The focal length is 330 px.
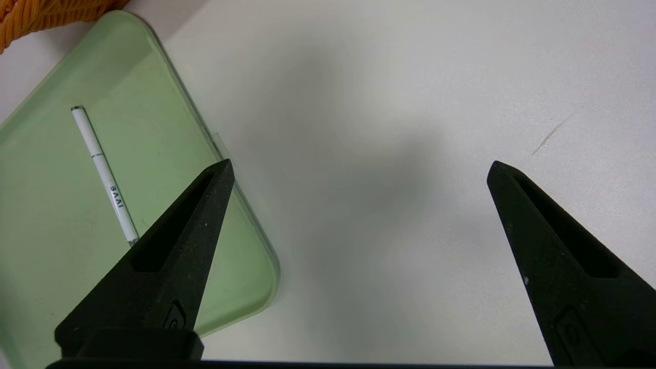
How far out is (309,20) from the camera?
0.227 meters

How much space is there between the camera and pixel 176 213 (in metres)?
0.086

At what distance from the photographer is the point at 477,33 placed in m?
0.197

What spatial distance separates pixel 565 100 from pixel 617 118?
0.027 m

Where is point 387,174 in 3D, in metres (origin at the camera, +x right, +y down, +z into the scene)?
(0.038, -0.008, 0.226)

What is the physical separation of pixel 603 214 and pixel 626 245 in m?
0.021

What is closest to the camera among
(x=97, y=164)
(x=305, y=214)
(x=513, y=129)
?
(x=513, y=129)

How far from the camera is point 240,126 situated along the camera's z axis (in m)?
0.255

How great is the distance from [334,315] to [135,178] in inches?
8.23

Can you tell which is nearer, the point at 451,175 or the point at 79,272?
the point at 451,175

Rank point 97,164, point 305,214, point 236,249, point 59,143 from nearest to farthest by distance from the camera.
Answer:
point 305,214, point 236,249, point 97,164, point 59,143

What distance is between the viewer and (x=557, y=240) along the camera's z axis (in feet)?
0.257

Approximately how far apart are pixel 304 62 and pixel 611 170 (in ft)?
0.652

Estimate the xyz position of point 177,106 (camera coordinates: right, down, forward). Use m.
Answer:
(-0.125, -0.065, 0.269)

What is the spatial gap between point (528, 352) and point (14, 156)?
49.0cm

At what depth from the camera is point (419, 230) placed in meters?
0.224

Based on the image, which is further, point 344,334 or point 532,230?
point 344,334

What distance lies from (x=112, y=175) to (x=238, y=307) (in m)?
0.166

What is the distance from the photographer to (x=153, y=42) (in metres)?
0.256

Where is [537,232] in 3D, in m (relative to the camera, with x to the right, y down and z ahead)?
(0.053, 0.012, 0.085)

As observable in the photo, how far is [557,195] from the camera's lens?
0.196 m

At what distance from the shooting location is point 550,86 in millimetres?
189

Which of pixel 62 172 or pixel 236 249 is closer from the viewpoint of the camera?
pixel 236 249
